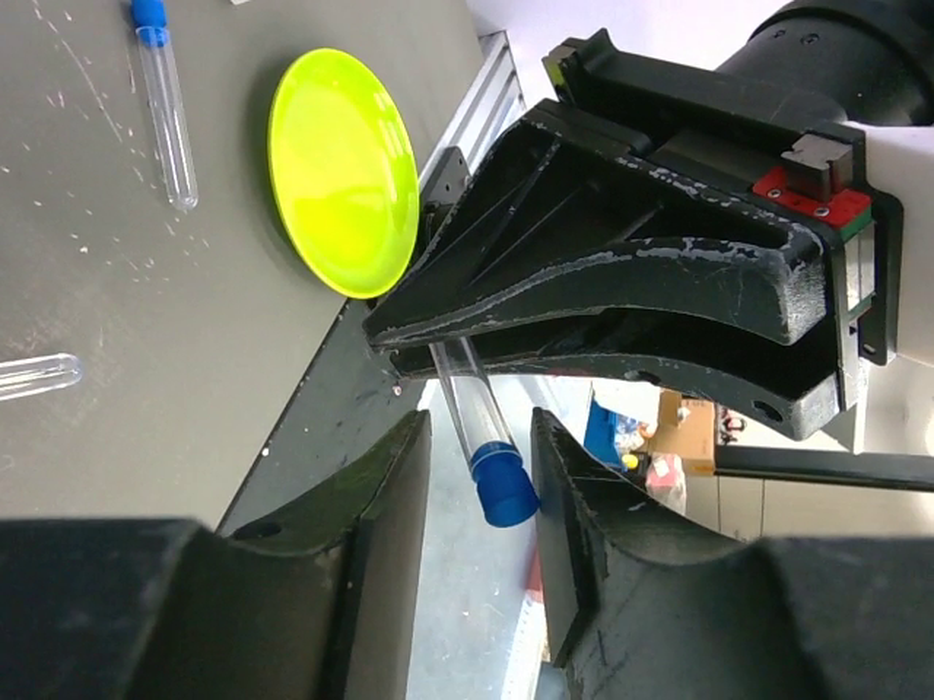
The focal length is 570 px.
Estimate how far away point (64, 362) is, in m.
0.22
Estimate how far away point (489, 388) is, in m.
0.15
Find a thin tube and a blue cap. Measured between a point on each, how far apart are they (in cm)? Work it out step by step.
Thin tube: pixel (467, 401), depth ≈ 14.5 cm
Blue cap: pixel (507, 490), depth ≈ 12.3 cm
Gap across the image ≈ 1.9 cm
Depth gap = 14.5 - 12.3 = 2.2 cm
Straight-line distance = √(gap across the image² + depth gap²) = √(1.9² + 2.2²) = 2.9 cm
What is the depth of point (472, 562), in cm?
55.0
